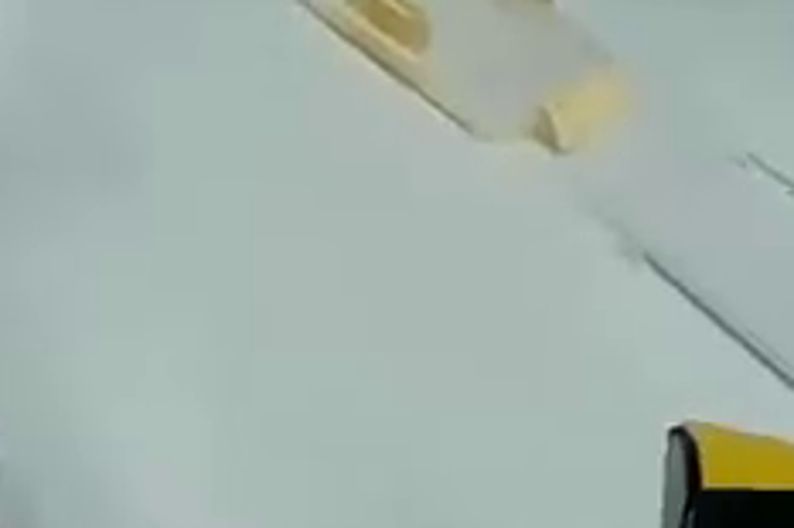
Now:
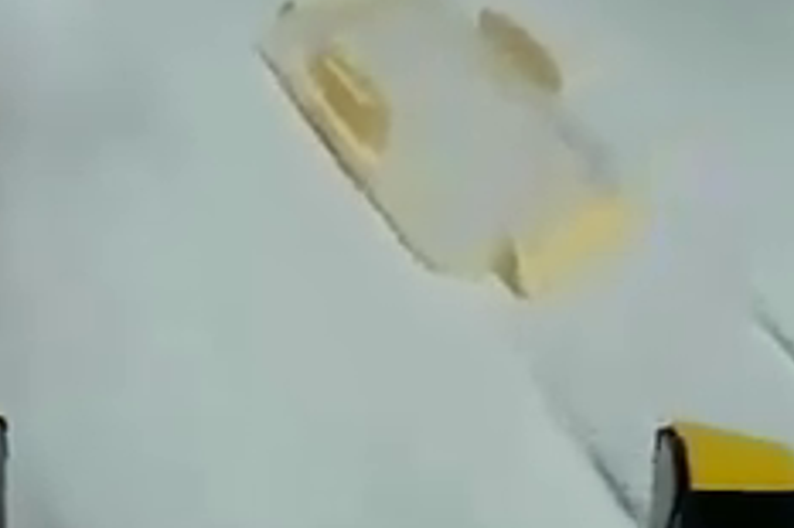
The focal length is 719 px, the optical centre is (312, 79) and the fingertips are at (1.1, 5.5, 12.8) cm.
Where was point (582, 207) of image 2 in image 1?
[593, 86]
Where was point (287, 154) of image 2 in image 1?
[332, 72]
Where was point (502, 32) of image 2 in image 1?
out of view
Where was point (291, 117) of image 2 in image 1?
[333, 42]
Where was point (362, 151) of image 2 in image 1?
[408, 55]
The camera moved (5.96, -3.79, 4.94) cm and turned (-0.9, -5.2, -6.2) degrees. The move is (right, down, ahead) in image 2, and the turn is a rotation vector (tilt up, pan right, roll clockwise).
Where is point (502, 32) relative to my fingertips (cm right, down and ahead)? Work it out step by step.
Same point in image 1: out of view, so can't triangulate
Depth by eye ~ 34.4 cm
Right of the camera ~ 9.3 cm
Down from the camera ~ -2.3 cm
Offset = (right, down, depth) - fingertips = (9.3, -2.3, 34.4) - (1.1, 5.5, 12.8) = (8.2, -7.8, 21.6) cm
Would the fingertips close on that exact spot? no
